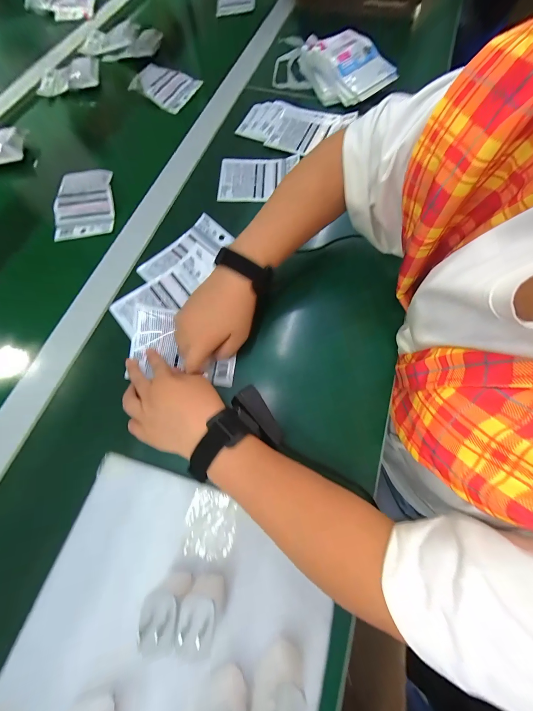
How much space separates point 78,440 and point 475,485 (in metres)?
0.451

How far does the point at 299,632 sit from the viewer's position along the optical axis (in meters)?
0.244

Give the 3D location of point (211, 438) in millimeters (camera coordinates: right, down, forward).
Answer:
(-48, 73, 232)

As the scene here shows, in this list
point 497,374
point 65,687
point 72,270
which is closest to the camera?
point 497,374

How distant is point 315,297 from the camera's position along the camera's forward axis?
15.63 inches

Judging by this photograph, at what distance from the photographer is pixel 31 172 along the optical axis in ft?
1.677

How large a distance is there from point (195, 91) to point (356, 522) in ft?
2.737

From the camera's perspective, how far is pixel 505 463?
162mm

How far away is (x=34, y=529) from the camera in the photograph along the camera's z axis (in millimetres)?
320

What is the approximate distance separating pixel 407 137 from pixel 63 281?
0.566 m

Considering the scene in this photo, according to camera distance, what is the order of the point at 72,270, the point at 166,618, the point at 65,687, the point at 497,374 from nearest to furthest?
the point at 497,374 < the point at 166,618 < the point at 65,687 < the point at 72,270

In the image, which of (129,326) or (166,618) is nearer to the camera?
(166,618)

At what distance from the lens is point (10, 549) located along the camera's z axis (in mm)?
302

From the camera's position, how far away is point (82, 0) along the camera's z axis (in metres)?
0.674

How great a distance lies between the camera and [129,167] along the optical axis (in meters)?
0.745

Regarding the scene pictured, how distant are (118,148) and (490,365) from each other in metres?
0.923

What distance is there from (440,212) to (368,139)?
109 mm

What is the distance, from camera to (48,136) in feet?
2.047

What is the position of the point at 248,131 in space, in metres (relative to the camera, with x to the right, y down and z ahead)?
(-0.034, -0.423, 0.497)

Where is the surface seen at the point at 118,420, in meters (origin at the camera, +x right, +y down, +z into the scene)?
(-0.223, 0.098, 0.398)

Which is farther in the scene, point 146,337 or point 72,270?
point 72,270

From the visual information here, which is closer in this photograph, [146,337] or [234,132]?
[146,337]

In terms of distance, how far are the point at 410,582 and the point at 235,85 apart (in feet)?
2.924
